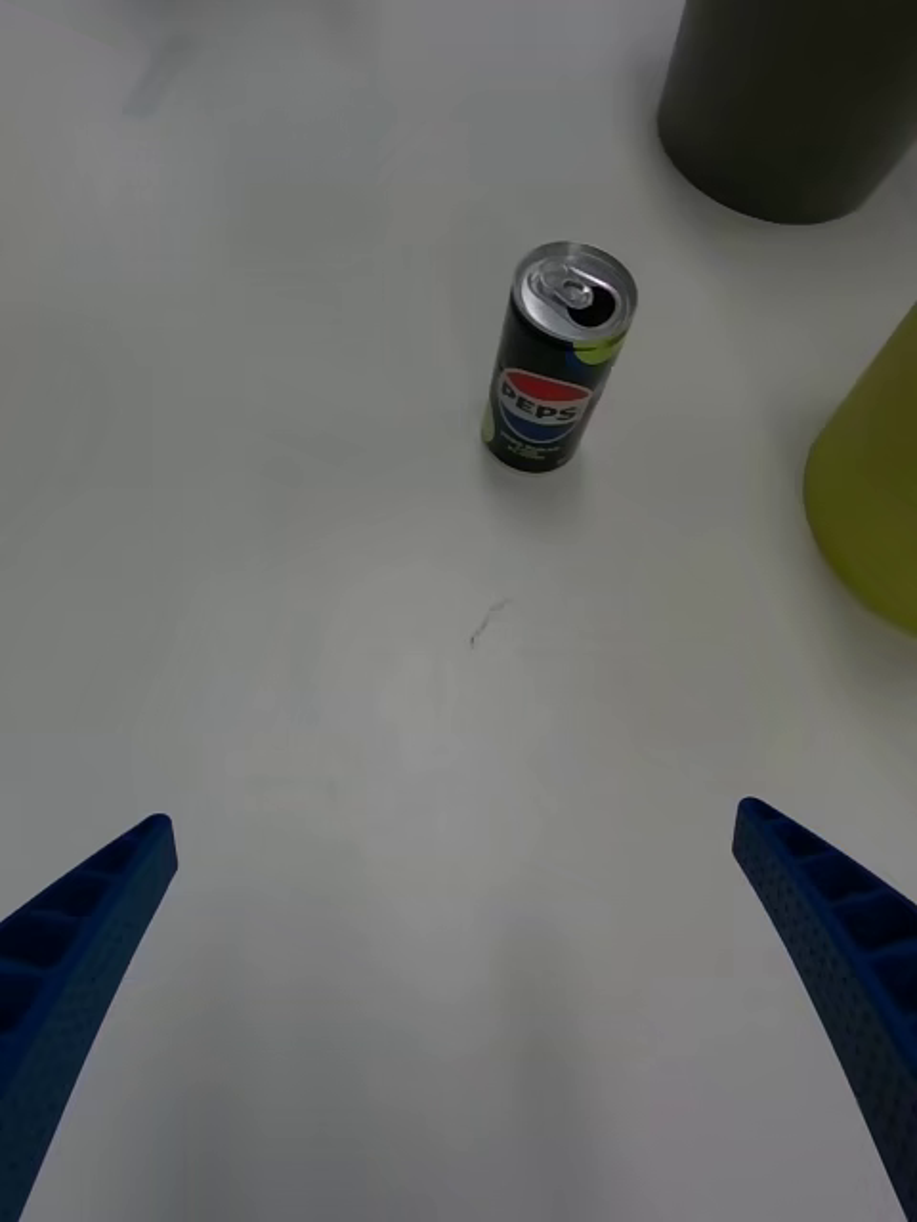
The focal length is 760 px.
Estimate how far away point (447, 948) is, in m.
0.305
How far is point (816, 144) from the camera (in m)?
0.421
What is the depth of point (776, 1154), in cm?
29.5
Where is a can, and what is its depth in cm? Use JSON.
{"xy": [564, 325], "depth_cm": 30.1}
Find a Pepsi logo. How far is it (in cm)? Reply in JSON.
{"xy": [535, 409], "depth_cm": 34.2}
